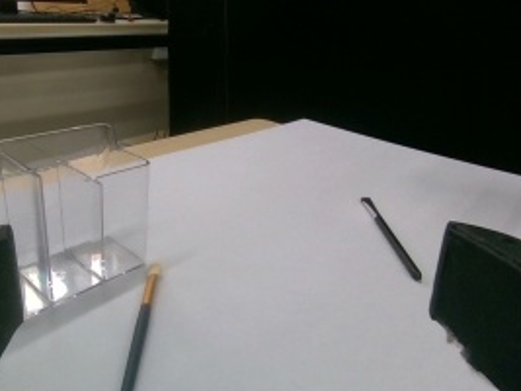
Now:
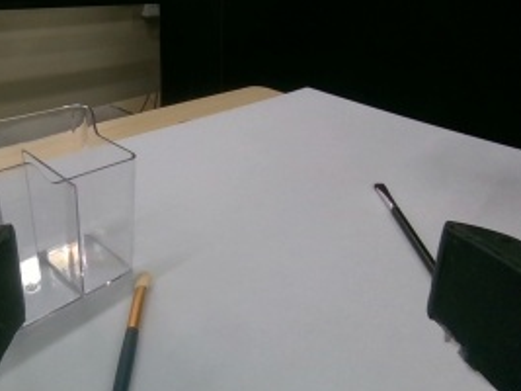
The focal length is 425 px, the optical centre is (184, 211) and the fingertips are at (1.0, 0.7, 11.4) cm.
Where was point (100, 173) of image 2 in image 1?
[122, 174]
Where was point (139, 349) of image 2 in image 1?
[152, 323]
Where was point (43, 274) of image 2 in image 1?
[69, 264]
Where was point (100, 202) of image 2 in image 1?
[121, 200]
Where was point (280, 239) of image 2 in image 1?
[275, 242]
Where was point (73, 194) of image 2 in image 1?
[99, 192]
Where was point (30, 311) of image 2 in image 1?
[45, 301]
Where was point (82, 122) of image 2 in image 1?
[106, 138]
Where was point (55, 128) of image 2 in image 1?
[83, 143]
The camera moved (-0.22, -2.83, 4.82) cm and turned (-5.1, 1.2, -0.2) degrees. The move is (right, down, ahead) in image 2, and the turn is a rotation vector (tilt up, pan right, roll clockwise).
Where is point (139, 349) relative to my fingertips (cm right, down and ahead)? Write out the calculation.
Same point in image 1: (152, 323)
Lens distortion: small
Without the rotation = (152, 323) rotated by (5.1, -1.2, 0.2) degrees = (143, 283)
Parallax in y = 283 - 349 = -66 px
Pixels from centre = 283 - 211 = 72 px
Depth = (focal length · move down - pixels from centre · move ahead) / parallax = (425 · (-2.83) - 72 · 4.82) / (-66) = (-1202.75 - 347.04) / (-66) = -1549.79 / (-66) = 23.5 cm
Right of the camera = (x - centre x) · depth / focal length = (139 - 184) · 23.5 / 425 = -2.5 cm
Down from the camera = (y - centre y) · depth / focal length = (349 - 211) · 23.5 / 425 = 7.6 cm
Offset = (right, down, depth) - fingertips = (-2.5, 7.6, 23.5) - (1.0, 0.7, 11.4) = (-3.5, 6.9, 12.1) cm
Would the fingertips close on that exact spot? no
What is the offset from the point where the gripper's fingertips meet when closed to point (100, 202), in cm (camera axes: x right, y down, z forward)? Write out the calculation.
Same point in image 1: (121, 200)
Lens distortion: small
Without the rotation = (121, 200) rotated by (5.1, -1.2, 0.2) degrees = (112, 162)
Parallax in y = 162 - 202 = -40 px
Pixels from centre = 162 - 211 = -49 px
Depth = (focal length · move down - pixels from centre · move ahead) / parallax = (425 · (-2.83) - (-49) · 4.82) / (-40) = (-1202.75 - (-236.18)) / (-40) = -966.57 / (-40) = 24.2 cm
Right of the camera = (x - centre x) · depth / focal length = (100 - 184) · 24.2 / 425 = -4.8 cm
Down from the camera = (y - centre y) · depth / focal length = (202 - 211) · 24.2 / 425 = -0.5 cm
Offset = (right, down, depth) - fingertips = (-4.8, -0.5, 24.2) - (1.0, 0.7, 11.4) = (-5.8, -1.2, 12.8) cm
Would the fingertips close on that exact spot? no
